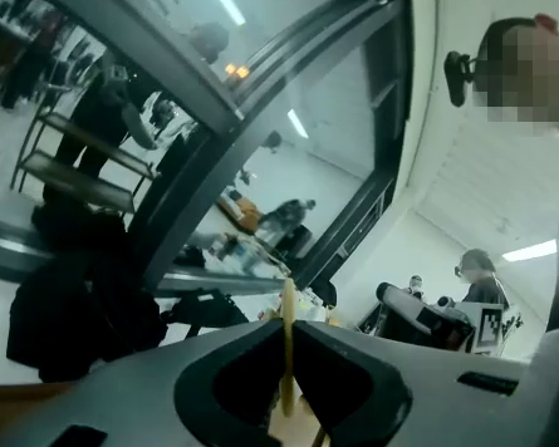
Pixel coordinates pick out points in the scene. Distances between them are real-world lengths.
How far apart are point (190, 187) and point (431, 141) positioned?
257.7 centimetres

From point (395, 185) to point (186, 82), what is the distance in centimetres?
246.5

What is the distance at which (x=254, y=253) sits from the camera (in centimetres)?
159.9

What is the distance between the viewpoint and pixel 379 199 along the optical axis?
214.1 centimetres

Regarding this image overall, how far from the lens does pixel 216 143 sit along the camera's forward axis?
1.657 feet

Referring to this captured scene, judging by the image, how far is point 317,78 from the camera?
51.4 cm

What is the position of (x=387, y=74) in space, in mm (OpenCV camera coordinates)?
(851, -1200, 1172)

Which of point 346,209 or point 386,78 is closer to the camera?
point 386,78

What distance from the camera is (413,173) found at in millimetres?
2534

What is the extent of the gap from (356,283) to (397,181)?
6.794ft

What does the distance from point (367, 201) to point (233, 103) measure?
1.958 m

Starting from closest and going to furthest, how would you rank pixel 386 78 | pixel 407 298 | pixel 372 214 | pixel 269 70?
pixel 407 298 → pixel 269 70 → pixel 386 78 → pixel 372 214

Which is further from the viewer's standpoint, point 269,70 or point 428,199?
point 428,199

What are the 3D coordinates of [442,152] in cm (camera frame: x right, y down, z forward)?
(208.6, -93.4, 191.0)

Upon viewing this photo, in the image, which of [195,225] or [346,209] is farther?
[346,209]

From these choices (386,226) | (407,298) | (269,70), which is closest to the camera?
(407,298)

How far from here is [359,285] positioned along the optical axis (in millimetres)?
3341

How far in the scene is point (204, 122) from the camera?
43.0 centimetres

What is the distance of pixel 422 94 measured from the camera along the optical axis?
3.658ft

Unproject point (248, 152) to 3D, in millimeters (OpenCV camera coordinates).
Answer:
(-91, -205, 528)

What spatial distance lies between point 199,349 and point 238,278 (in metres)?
1.237

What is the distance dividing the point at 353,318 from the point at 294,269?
2079 mm

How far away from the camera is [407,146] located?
1542mm
